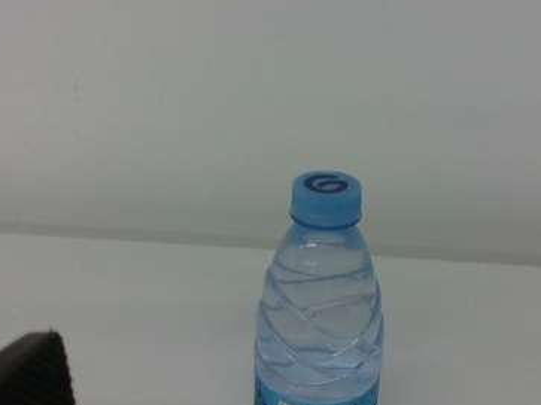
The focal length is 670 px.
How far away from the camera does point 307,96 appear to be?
0.554 meters

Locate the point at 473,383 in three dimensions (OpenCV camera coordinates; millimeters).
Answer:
(127, 113, 415)

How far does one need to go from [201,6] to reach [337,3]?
0.347 feet

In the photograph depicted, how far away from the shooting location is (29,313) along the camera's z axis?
1.575ft

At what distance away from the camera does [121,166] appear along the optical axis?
605 millimetres

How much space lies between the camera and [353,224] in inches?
11.30

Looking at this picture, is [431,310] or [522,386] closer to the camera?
[522,386]

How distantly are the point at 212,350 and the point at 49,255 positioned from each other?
0.606 ft

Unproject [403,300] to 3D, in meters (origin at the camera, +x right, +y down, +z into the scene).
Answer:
(0.099, 0.073, 0.499)

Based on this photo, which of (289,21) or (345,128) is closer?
(289,21)

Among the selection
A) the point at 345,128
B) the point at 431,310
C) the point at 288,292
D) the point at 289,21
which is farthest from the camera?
the point at 345,128

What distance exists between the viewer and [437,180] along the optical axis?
575 mm

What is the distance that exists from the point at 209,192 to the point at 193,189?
0.015 meters

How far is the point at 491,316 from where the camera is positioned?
482mm

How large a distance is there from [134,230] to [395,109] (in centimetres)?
26.4

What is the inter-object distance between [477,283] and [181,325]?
230mm

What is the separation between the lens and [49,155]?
608 mm

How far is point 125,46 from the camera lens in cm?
55.4

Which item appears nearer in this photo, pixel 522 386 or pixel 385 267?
pixel 522 386

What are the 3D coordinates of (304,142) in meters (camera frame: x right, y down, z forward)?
(0.029, -0.051, 0.573)

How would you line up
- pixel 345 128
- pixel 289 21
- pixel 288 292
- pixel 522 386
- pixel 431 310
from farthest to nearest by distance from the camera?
pixel 345 128, pixel 289 21, pixel 431 310, pixel 522 386, pixel 288 292

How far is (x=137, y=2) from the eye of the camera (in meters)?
0.536

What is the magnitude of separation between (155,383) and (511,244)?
13.60 inches
